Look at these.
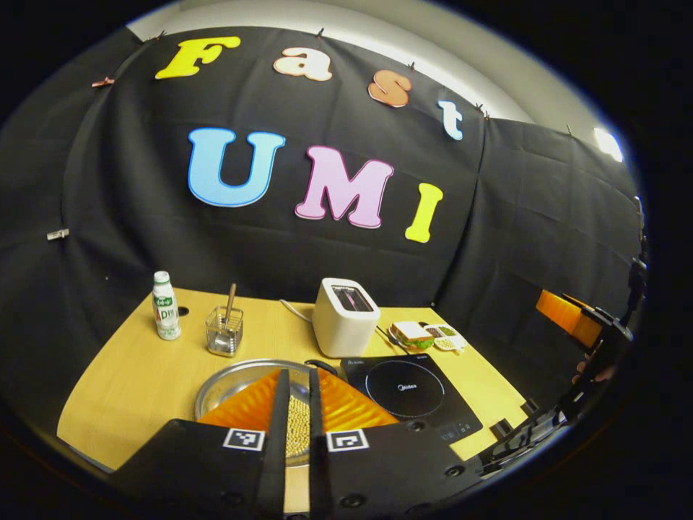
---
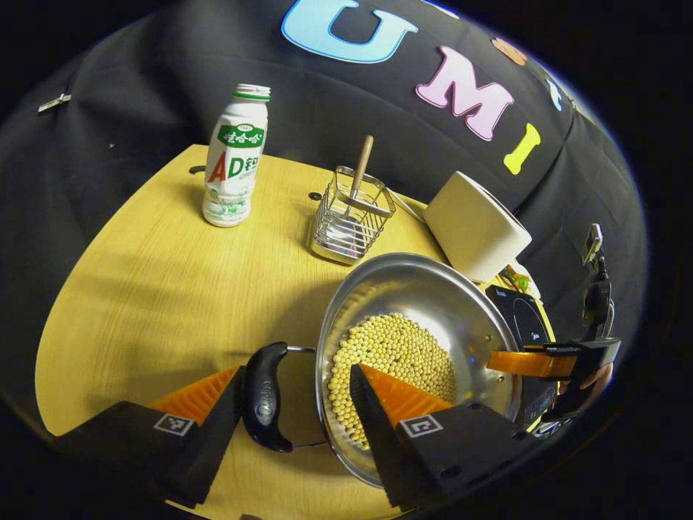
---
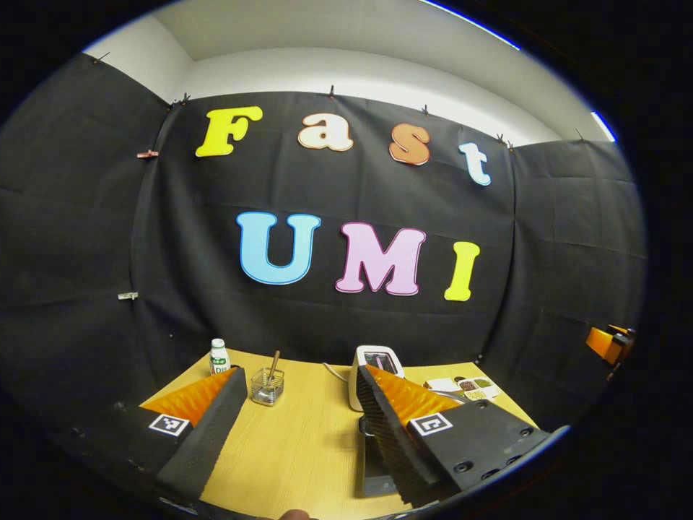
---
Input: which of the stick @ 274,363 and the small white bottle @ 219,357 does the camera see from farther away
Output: The stick
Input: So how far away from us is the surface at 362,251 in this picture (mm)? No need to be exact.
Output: Approx. 940mm
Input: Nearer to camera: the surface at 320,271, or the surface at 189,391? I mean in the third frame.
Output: The surface at 189,391
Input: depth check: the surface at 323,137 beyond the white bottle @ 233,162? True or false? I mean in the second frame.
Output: True
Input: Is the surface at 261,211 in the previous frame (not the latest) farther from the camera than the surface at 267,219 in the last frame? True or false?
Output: False
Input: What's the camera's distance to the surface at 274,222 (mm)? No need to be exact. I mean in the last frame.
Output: Approx. 881mm
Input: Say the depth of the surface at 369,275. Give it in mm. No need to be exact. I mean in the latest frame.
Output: Approx. 950mm
